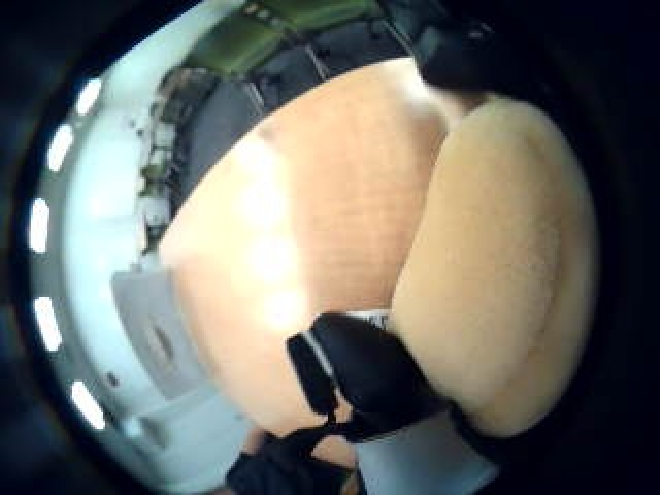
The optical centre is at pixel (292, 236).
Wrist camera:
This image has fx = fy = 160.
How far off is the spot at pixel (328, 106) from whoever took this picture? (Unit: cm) 10.3 cm
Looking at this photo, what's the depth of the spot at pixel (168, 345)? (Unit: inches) 10.4 in
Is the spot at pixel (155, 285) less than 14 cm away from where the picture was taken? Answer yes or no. No
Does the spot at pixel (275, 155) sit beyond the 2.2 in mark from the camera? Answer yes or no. Yes
